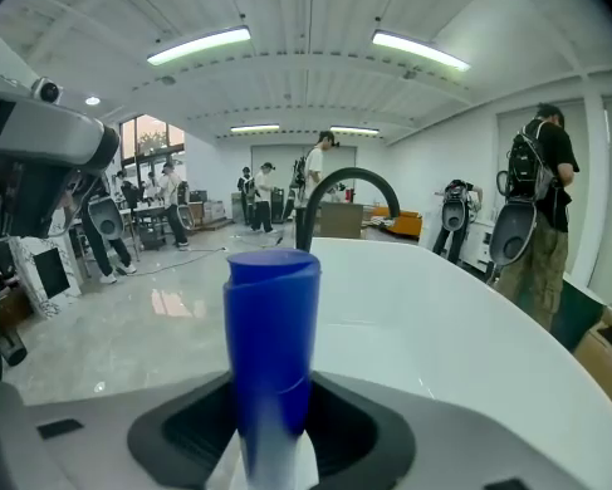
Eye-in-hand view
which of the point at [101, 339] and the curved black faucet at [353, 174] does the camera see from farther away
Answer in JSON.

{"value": "point at [101, 339]"}

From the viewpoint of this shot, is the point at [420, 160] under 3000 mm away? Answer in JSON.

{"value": false}

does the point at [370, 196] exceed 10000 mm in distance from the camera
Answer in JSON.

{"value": false}

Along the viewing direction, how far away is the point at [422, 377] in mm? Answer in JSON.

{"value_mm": 679}

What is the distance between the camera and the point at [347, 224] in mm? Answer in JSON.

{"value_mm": 2242}

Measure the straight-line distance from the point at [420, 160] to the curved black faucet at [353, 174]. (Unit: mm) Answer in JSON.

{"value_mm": 5331}

